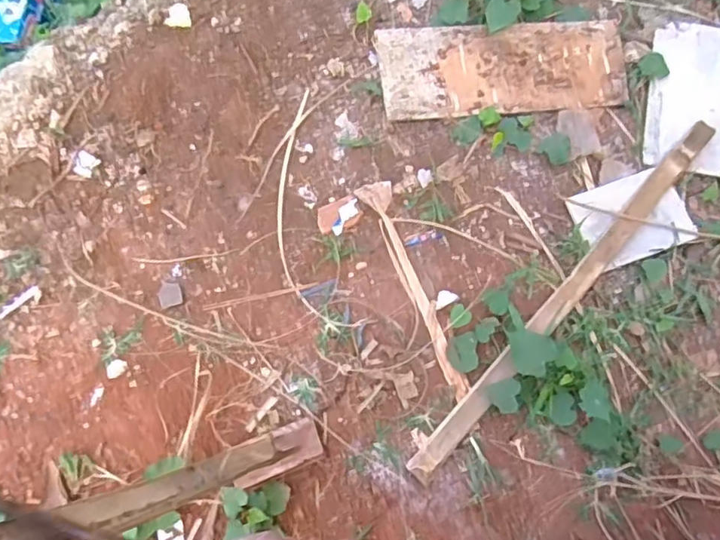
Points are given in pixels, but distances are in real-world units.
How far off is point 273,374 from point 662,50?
73.7cm

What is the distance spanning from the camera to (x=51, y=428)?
0.775m

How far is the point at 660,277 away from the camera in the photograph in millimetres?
811

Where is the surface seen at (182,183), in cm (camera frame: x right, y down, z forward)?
(-24.5, -12.1, 85.7)

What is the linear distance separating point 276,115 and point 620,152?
0.505 m

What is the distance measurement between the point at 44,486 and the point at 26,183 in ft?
1.327

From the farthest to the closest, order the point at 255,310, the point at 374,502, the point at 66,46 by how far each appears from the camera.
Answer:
the point at 66,46 → the point at 255,310 → the point at 374,502

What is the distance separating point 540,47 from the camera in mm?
861

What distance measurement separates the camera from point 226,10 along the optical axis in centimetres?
88.0

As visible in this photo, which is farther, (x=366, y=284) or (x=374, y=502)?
(x=366, y=284)

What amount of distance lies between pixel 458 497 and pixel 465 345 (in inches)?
7.52

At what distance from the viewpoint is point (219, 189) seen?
2.798 feet

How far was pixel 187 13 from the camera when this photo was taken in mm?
878

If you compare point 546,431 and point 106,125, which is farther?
point 106,125

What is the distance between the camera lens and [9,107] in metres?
0.883

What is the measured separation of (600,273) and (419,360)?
0.278m

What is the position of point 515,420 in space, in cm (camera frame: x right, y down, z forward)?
(20.5, 19.9, 77.4)

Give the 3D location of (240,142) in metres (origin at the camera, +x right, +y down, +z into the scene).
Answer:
(-0.167, -0.180, 0.861)

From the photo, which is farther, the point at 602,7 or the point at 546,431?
the point at 602,7

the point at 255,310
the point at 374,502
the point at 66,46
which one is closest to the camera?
the point at 374,502

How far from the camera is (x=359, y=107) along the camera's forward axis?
869mm

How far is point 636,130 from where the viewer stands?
856 millimetres

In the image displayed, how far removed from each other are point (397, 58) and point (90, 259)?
0.506m
